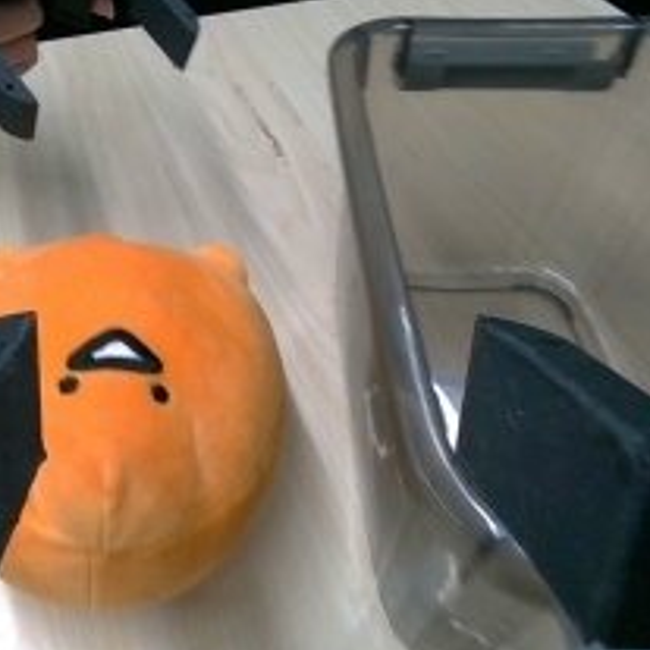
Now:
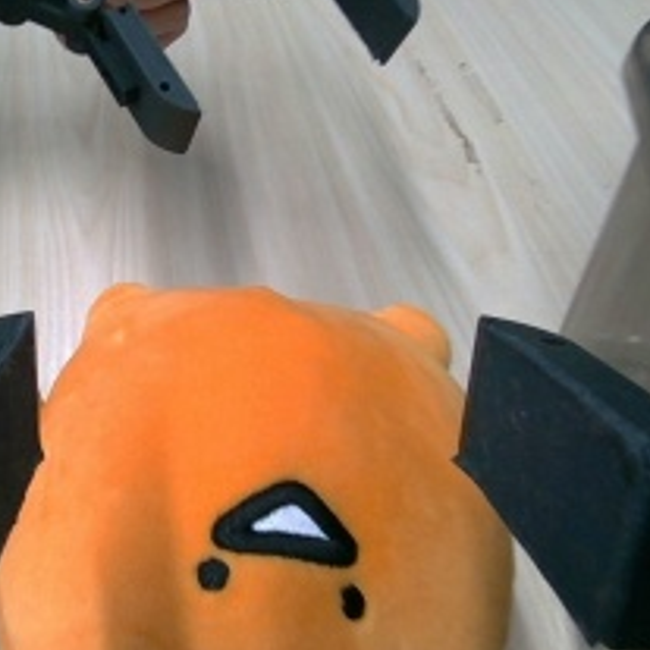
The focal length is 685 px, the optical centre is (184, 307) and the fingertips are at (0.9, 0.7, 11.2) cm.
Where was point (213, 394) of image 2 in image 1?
[65, 289]
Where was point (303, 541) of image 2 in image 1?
[125, 361]
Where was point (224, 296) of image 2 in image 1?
[74, 241]
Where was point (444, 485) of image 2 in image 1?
[225, 335]
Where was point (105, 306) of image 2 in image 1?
out of view
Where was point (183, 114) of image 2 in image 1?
[26, 107]
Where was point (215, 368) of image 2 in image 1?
[66, 276]
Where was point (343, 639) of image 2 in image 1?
[154, 412]
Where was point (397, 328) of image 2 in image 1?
[203, 256]
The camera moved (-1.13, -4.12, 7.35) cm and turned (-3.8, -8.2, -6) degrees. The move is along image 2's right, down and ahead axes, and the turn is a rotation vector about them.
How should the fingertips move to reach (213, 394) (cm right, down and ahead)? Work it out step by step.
Match in image 1: (65, 289)
Lens distortion: small
Corrected for the turn = (65, 289) rotated by (3.8, 8.2, 6) degrees = (169, 237)
Disparity in y = 237 - 394 = -157 px
Pixels from centre = 237 - 307 = -70 px
Depth = (focal length * move down - pixels from centre * move ahead) / disparity = (685 * (-4.12) - (-70) * 7.35) / (-157) = (-2822.2 - (-514.5)) / (-157) = -2307.7 / (-157) = 14.7 cm
Right of the camera = (x - centre x) * depth / focal length = (213 - 184) * 14.7 / 685 = 0.6 cm
Down from the camera = (y - centre y) * depth / focal length = (394 - 307) * 14.7 / 685 = 1.9 cm
Offset = (right, down, depth) - fingertips = (0.6, 1.9, 14.7) - (0.9, 0.7, 11.2) = (-0.3, 1.2, 3.5) cm
Is that point where the fingertips would close? no
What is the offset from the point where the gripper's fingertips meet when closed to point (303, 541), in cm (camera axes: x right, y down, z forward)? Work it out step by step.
Match in image 1: (125, 361)
Lens distortion: small
Corrected for the turn = (125, 361) rotated by (3.8, 8.2, 6) degrees = (220, 314)
Disparity in y = 314 - 541 = -227 px
Pixels from centre = 314 - 307 = 7 px
Depth = (focal length * move down - pixels from centre * move ahead) / disparity = (685 * (-4.12) - 7 * 7.35) / (-227) = (-2822.2 - 51.45) / (-227) = -2873.65 / (-227) = 12.7 cm
Right of the camera = (x - centre x) * depth / focal length = (303 - 184) * 12.7 / 685 = 2.2 cm
Down from the camera = (y - centre y) * depth / focal length = (541 - 307) * 12.7 / 685 = 4.3 cm
Offset = (right, down, depth) - fingertips = (2.2, 4.3, 12.7) - (0.9, 0.7, 11.2) = (1.3, 3.6, 1.5) cm
Is that point where the fingertips would close? no
